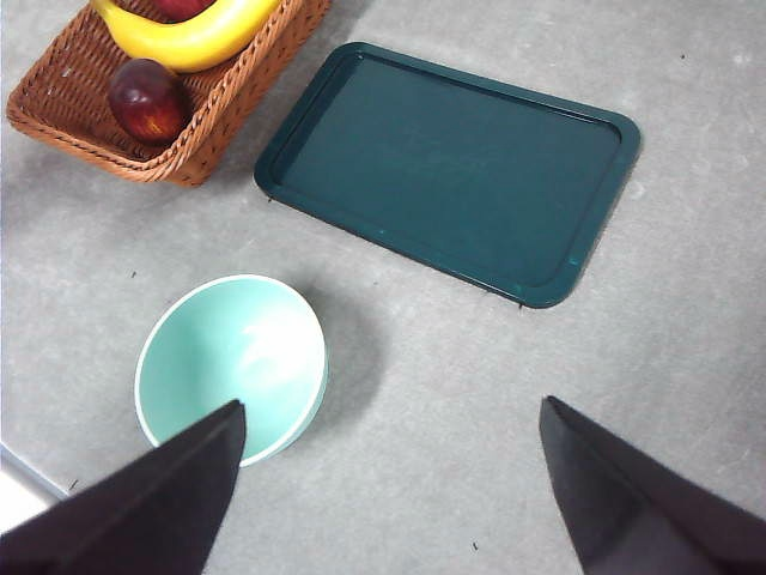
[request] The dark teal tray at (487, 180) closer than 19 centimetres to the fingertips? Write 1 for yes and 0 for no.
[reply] 0
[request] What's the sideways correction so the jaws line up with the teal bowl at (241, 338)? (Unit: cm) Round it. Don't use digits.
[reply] Left eleven centimetres.
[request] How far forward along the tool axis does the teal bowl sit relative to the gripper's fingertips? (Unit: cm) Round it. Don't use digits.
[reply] Twenty-five centimetres.
